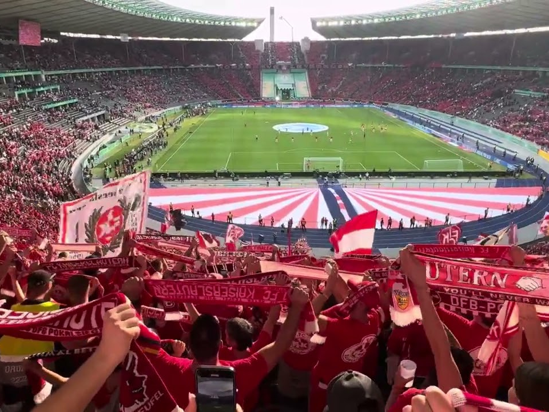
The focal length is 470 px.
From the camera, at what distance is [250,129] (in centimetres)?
5263

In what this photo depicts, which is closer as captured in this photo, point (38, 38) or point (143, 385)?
point (143, 385)

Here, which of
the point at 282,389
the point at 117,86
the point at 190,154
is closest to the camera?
the point at 282,389

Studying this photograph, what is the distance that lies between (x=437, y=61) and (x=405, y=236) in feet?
203

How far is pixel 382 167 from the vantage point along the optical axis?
37.7m

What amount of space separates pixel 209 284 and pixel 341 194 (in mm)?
28500

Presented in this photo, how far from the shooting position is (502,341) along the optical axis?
3.48 m

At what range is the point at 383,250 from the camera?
76.1 ft

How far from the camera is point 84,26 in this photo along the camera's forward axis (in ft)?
182

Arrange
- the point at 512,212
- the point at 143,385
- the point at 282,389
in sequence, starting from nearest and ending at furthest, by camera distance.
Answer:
the point at 143,385 < the point at 282,389 < the point at 512,212

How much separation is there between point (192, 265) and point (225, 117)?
183 feet

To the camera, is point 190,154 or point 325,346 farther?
point 190,154

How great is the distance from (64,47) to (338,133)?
38.9 meters

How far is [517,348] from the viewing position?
11.3ft

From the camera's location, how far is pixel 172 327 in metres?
4.93

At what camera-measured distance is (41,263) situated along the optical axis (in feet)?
18.5

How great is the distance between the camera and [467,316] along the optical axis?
17.3 ft

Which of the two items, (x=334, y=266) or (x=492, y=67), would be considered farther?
(x=492, y=67)

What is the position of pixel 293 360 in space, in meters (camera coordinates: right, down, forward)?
(0.18, 1.42, 4.32)

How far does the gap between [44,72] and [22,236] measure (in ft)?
155

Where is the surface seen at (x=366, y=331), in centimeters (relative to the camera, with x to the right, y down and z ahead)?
(79, 108, 407)

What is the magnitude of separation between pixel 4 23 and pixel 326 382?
54068 millimetres

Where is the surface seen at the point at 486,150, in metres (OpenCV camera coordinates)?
(19.43, -5.10, 43.47)
